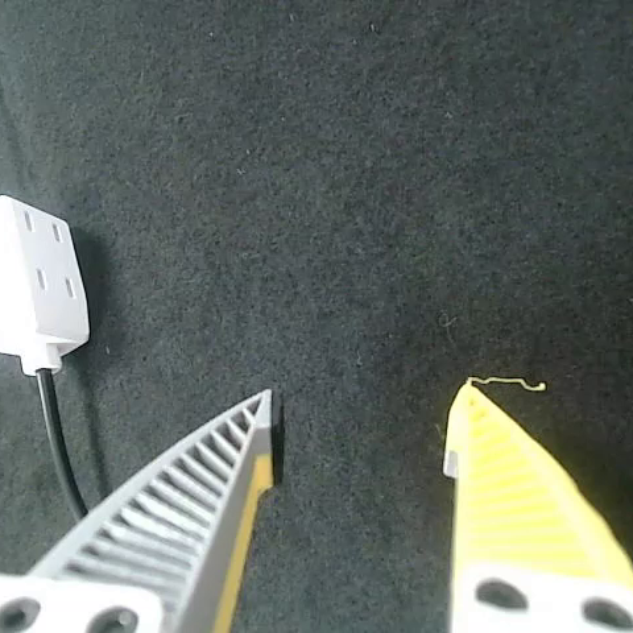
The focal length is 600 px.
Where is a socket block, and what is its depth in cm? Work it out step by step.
Location: (25, 280)
Edges: (7, 196), (45, 369)
Apparent size = √((45 - 7)² + (369 - 196)²) = 177 px
Actual size ≈ 5.7 cm
Depth = focal length · actual size / apparent size = 600 · 5.7 / 177 = 19.3 cm
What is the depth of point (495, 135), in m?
0.164
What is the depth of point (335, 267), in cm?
17.4
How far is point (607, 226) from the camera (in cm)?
14.7
